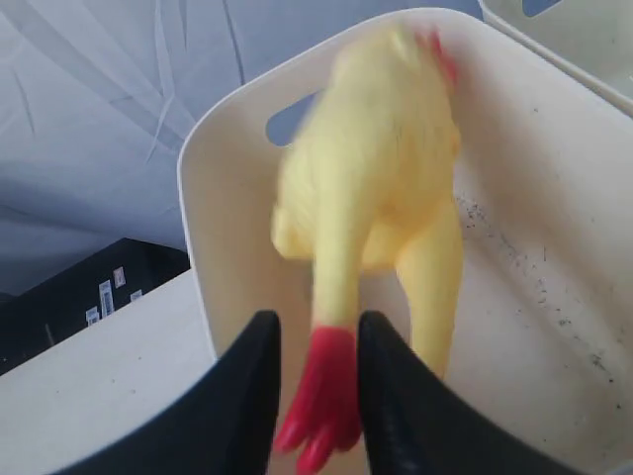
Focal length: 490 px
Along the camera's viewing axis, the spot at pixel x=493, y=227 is 34 cm out.
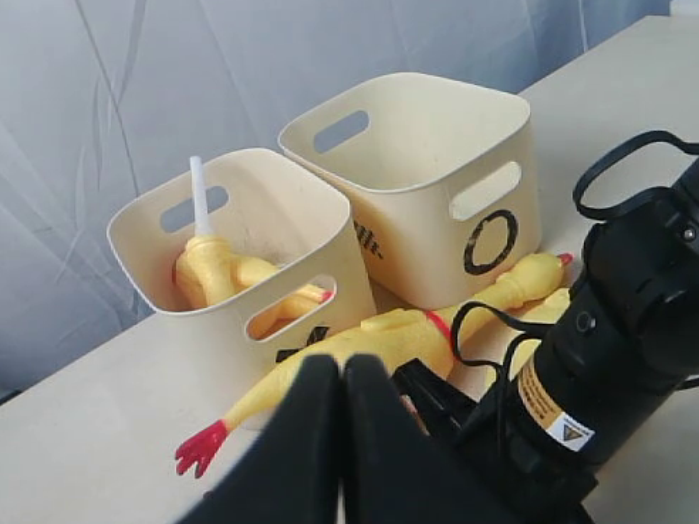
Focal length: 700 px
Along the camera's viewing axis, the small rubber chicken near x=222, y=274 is 63 cm out.
